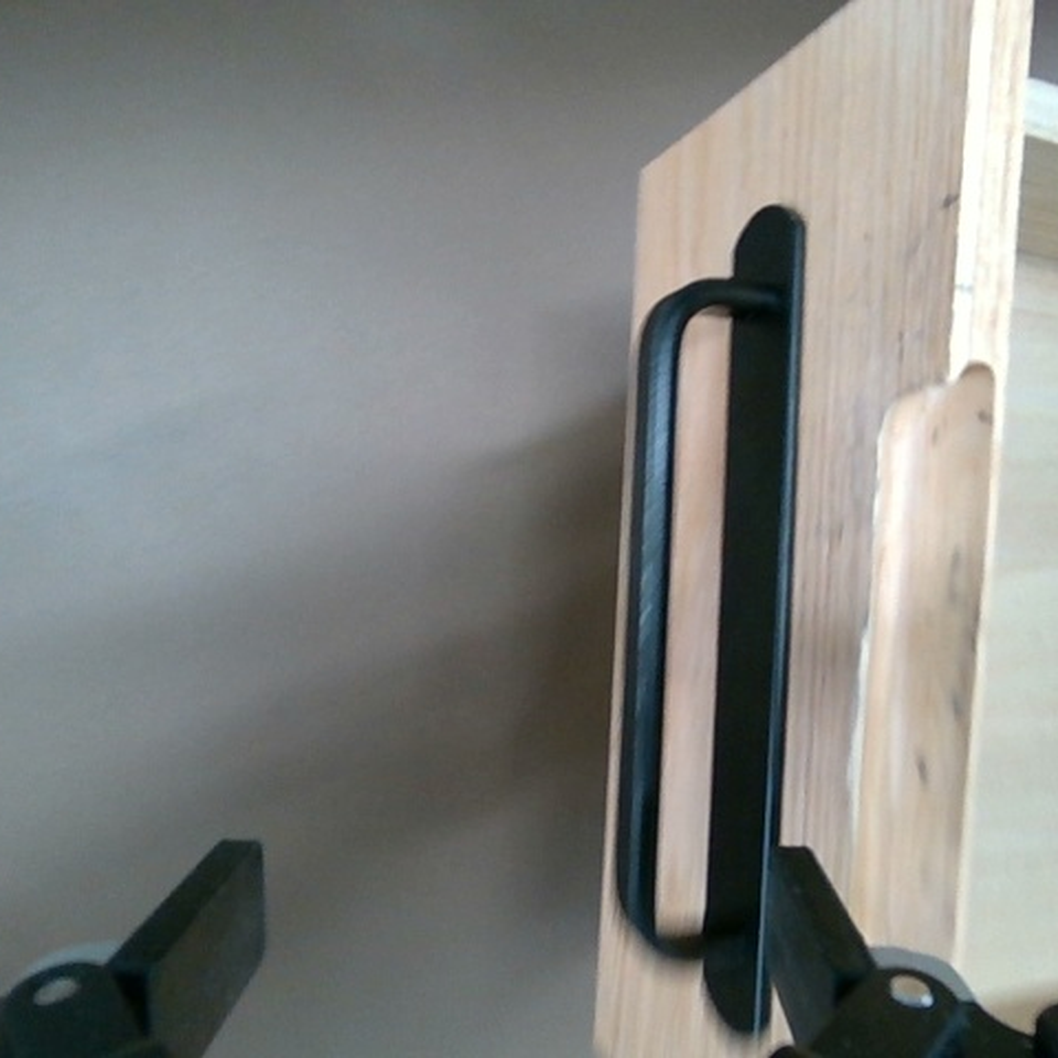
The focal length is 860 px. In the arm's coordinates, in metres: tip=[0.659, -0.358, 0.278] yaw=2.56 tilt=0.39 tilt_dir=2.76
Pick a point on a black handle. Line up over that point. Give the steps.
Black handle: at (646, 640)
Spot straight below the gripper: (338, 605)
Offset right in the image: about 0.033 m
Offset up in the image: about 0.030 m, ignoring height (the point only appears below the landing spot because of the viewpoint)
Image right, in the arm's axes = (cos(yaw), sin(yaw)) = (cos(2.56), sin(2.56)) = (-0.836, 0.549)
Image up, in the arm's axes = (-sin(yaw), cos(yaw)) = (-0.549, -0.836)
Move = offset right * image right + offset up * image up = 0.033 * (-0.836, 0.549) + 0.030 * (-0.549, -0.836) = (-0.044, -0.007) m
New position = tip + move = (0.659, -0.358) + (-0.044, -0.007) = (0.615, -0.365) m
Distance to move = sqrt((-0.044)^2 + (-0.007)^2) = 0.045 m
Already lined up (within 0.02 m)? 0.045 >= 0.02, so no
